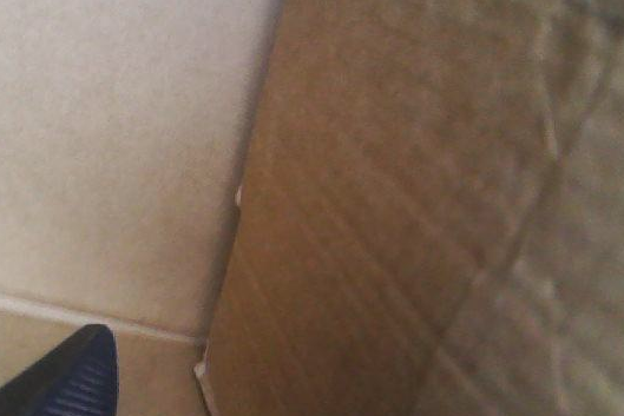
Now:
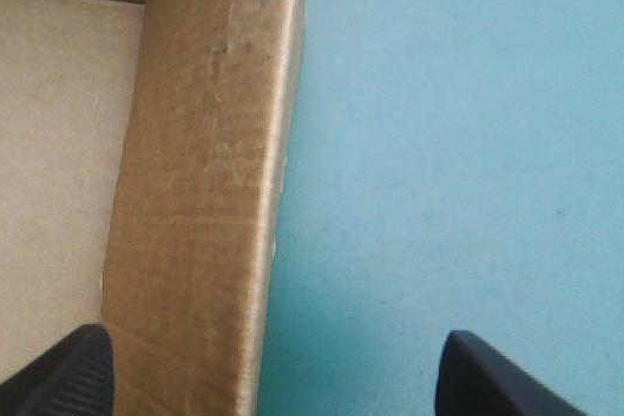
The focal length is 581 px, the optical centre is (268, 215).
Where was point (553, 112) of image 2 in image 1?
out of view
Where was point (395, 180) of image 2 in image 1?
out of view
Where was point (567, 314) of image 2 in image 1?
out of view
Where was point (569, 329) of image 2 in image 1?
out of view
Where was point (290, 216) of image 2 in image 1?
out of view
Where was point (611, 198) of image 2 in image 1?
out of view
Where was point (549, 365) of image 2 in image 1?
out of view
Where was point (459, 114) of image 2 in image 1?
out of view
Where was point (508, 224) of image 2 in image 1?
out of view
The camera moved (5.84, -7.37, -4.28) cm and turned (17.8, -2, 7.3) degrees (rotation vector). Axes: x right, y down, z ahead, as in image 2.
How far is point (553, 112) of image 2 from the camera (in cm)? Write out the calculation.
Match in image 1: out of view, so can't triangulate
Depth ≈ 23.8 cm
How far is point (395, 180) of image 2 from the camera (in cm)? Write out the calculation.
Match in image 1: out of view, so can't triangulate
Depth ≈ 23.5 cm
